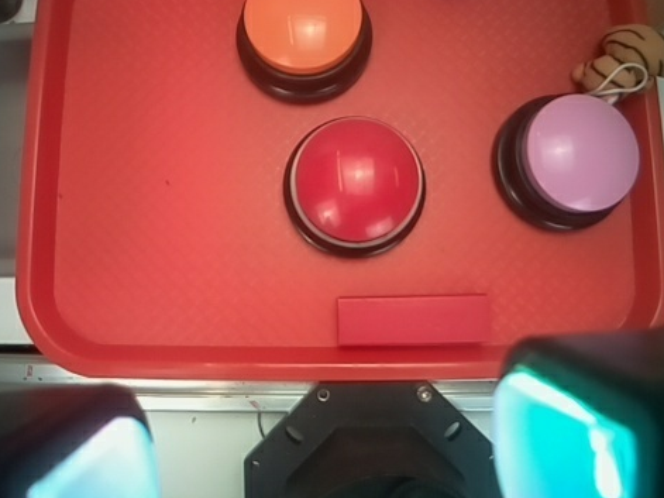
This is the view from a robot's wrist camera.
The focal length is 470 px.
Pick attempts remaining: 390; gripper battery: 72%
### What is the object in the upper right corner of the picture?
It appears to be a small tan toy with dark stripes and a white cord loop.

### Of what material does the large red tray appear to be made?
Textured plastic

### Could you work out the distance between the pink button seen at <580, 154> and the striped toy seen at <629, 57>?
approx. 7.4cm

### Give me the range from the camera to the striped toy seen at <629, 57>.
approx. 27.2cm

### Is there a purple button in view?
Yes, there is.

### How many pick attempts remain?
390 pick attempts

